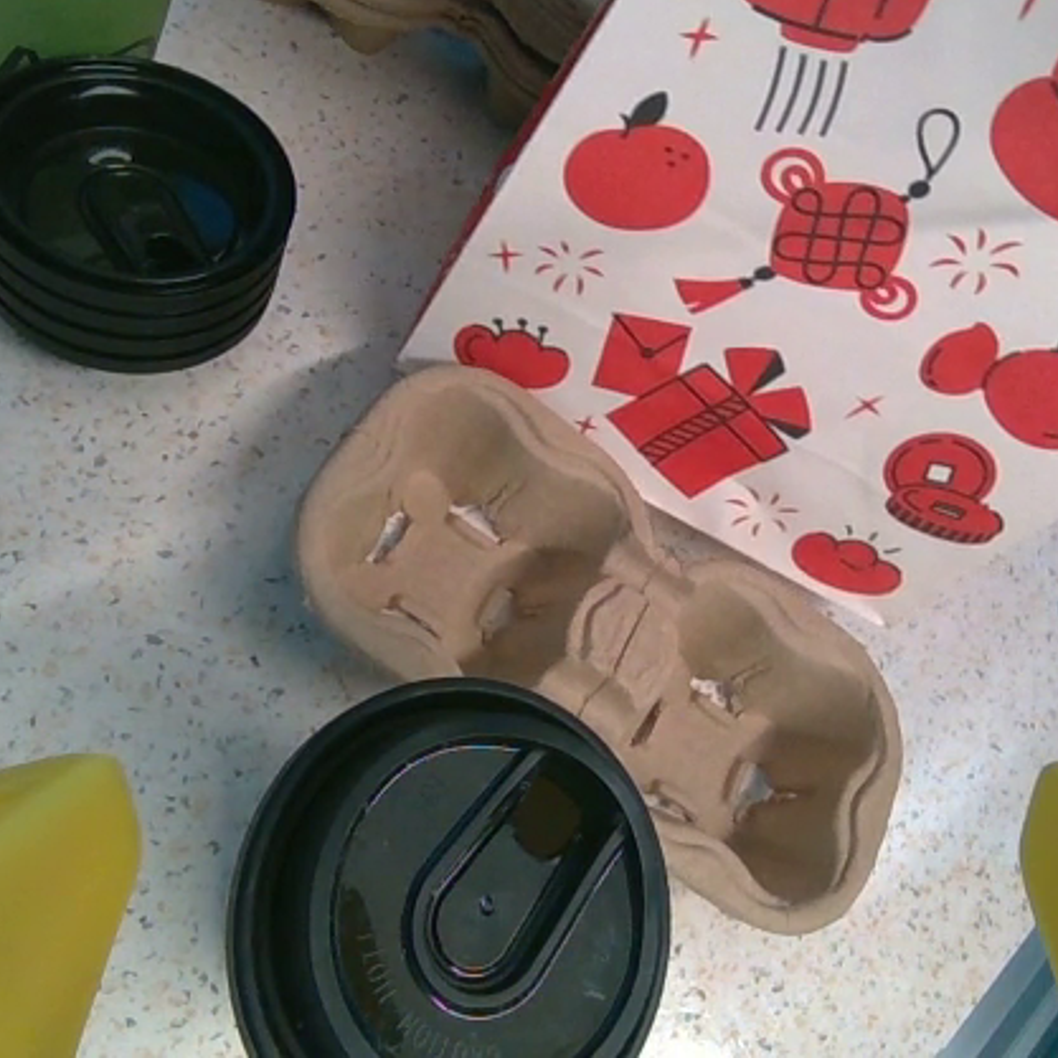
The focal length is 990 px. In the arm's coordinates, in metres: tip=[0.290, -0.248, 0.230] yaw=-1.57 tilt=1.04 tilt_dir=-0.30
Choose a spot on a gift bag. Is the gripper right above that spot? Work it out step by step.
Gift bag: at (835, 244)
Spot straight below the gripper: (322, 881)
Error right in the picture ~ 0.115 m
Error up in the picture ~ 0.165 m
Picture right, in the arm's axes = (cos(yaw), sin(yaw)) = (cos(-1.57), sin(-1.57)) = (0.001, -1.000)
Picture up, in the arm's axes = (-sin(yaw), cos(yaw)) = (1.000, 0.001)
Move = error right * picture right + error up * picture up = 0.115 * (0.001, -1.000) + 0.165 * (1.000, 0.001) = (0.165, -0.115) m
Goal = tip + move = (0.290, -0.248) + (0.165, -0.115) = (0.455, -0.363) m
Length of the move = sqrt(0.165**2 + (-0.115)**2) = 0.201 m
Lined up (within 0.02 m)? 0.201 >= 0.02, so no
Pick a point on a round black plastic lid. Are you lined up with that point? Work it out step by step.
Round black plastic lid: at (125, 176)
Spot straight below the gripper: (322, 881)
Error right in the picture ~ -0.067 m
Error up in the picture ~ 0.197 m
Picture right, in the arm's axes = (cos(yaw), sin(yaw)) = (cos(-1.57), sin(-1.57)) = (0.001, -1.000)
Picture up, in the arm's axes = (-sin(yaw), cos(yaw)) = (1.000, 0.001)
Move = error right * picture right + error up * picture up = -0.067 * (0.001, -1.000) + 0.197 * (1.000, 0.001) = (0.197, 0.067) m
Goal = tip + move = (0.290, -0.248) + (0.197, 0.067) = (0.487, -0.181) m
Length of the move = sqrt(0.197**2 + 0.067**2) = 0.208 m
Lined up (within 0.02 m)? 0.208 >= 0.02, so no
